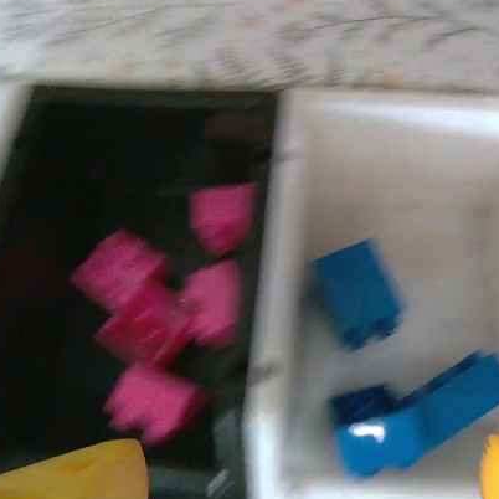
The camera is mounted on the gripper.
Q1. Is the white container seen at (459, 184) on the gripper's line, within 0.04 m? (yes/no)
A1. no

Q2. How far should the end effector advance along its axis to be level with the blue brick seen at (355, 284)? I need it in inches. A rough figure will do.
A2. 5 in more.

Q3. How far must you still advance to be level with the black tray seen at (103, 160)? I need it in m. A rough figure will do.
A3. About 0.19 m.

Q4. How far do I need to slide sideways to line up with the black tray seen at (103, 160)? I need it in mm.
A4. About 108 mm left.

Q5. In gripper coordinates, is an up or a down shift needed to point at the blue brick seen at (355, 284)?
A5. In the gripper's frame, the vertical direction toward the blue brick seen at (355, 284) is down.

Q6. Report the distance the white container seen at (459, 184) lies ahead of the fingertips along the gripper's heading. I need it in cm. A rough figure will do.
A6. The white container seen at (459, 184) is 18 cm ahead.

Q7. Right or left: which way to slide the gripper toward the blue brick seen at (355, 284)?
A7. Looks like right.

